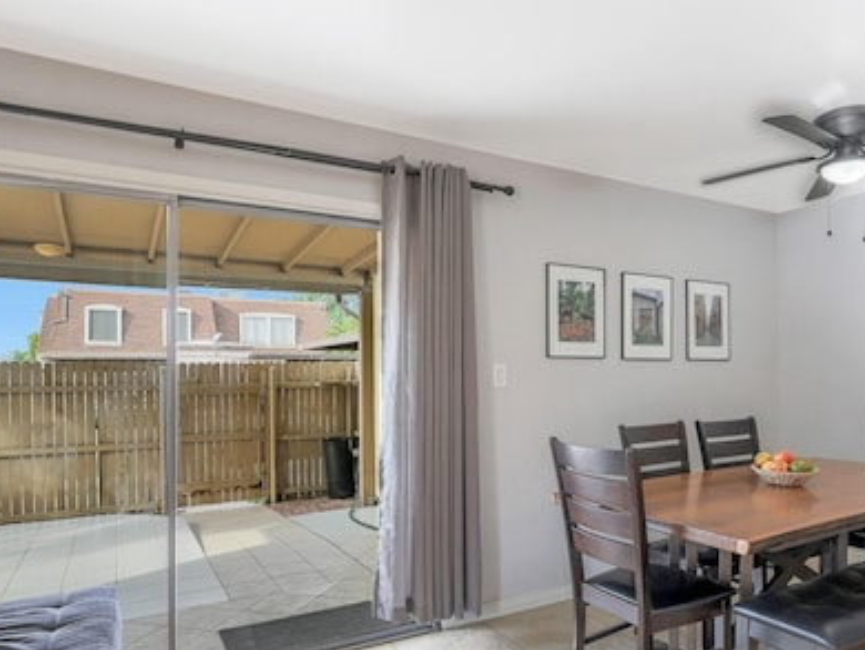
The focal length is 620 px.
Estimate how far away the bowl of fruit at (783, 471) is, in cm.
265.6
